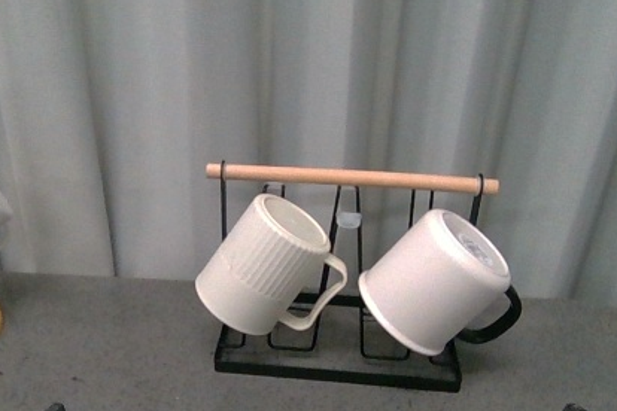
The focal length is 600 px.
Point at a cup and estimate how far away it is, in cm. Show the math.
Position in the image: (276, 246)
Edge pixels: (236, 328), (315, 220)
Size in the image = sqrt((315 - 236)**2 + (328 - 220)**2) = 134 px
True size ~ 11.3 cm
Depth = focal length * true size / size in the image = 600 * 11.3 / 134 = 50.6 cm
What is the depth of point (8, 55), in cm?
55.6
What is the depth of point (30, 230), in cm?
68.1
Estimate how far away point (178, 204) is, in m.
0.65
